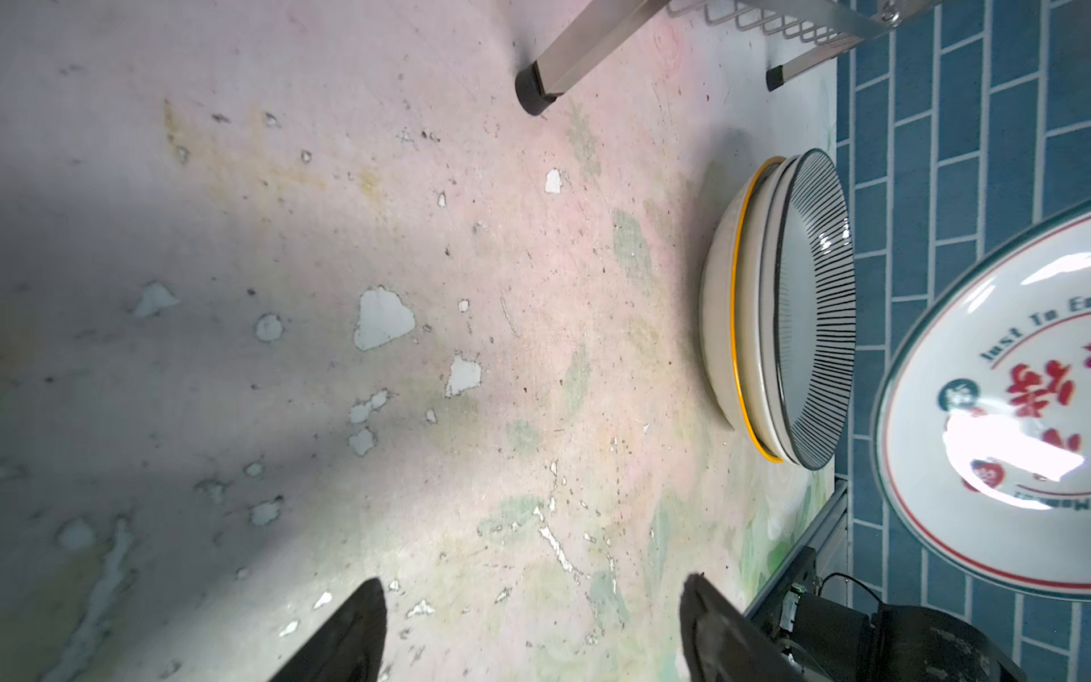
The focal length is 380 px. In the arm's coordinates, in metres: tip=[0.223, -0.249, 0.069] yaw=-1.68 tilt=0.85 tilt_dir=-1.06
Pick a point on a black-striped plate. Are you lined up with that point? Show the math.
Black-striped plate: pixel (814, 307)
Where the gripper would land if lowered vertically: (428, 515)
Gap right in the image ≈ 0.342 m
Gap up in the image ≈ 0.091 m
Image right, in the arm's axes = (cos(yaw), sin(yaw)) = (cos(-1.68), sin(-1.68)) = (-0.109, -0.994)
Image up, in the arm's axes = (-sin(yaw), cos(yaw)) = (0.994, -0.109)
Move = gap right × image right + gap up × image up = 0.342 × (-0.109, -0.994) + 0.091 × (0.994, -0.109) = (0.053, -0.350) m
Goal = tip + move = (0.223, -0.249) + (0.053, -0.350) = (0.276, -0.599) m
Distance to move = √(0.053² + (-0.350)²) = 0.354 m
Lined up (within 0.02 m)? 0.354 ≥ 0.02, so no
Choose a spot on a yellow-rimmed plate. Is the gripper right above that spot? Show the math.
Yellow-rimmed plate: pixel (723, 296)
Where the gripper would land if lowered vertically: (428, 515)
Gap right in the image ≈ 0.170 m
Gap up in the image ≈ 0.084 m
Image right, in the arm's axes = (cos(yaw), sin(yaw)) = (cos(-1.68), sin(-1.68)) = (-0.109, -0.994)
Image up, in the arm's axes = (-sin(yaw), cos(yaw)) = (0.994, -0.109)
Move = gap right × image right + gap up × image up = 0.170 × (-0.109, -0.994) + 0.084 × (0.994, -0.109) = (0.065, -0.178) m
Goal = tip + move = (0.223, -0.249) + (0.065, -0.178) = (0.288, -0.427) m
Distance to move = √(0.065² + (-0.178)²) = 0.189 m
Lined up (within 0.02 m)? 0.189 ≥ 0.02, so no
